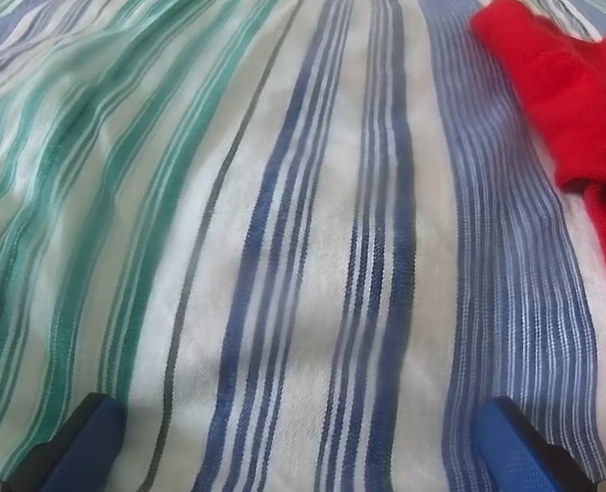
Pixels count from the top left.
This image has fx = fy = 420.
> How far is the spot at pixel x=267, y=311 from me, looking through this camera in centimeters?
9.2 centimeters
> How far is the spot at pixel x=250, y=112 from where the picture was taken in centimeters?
13.8 centimeters
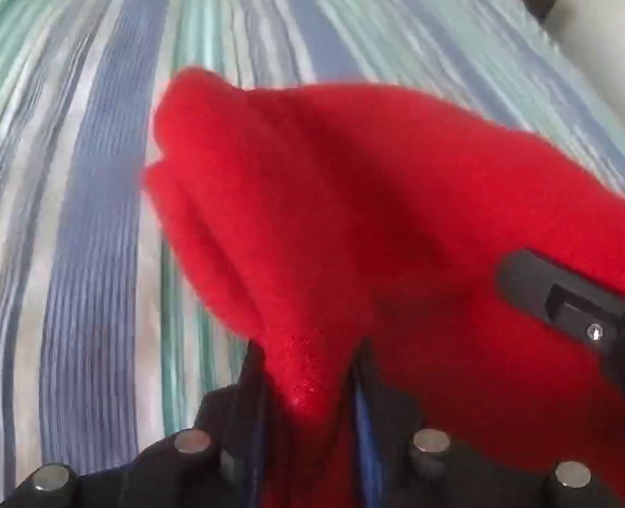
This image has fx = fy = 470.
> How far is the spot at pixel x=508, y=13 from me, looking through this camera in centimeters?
76.1 centimeters
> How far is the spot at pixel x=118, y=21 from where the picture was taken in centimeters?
39.6 centimeters
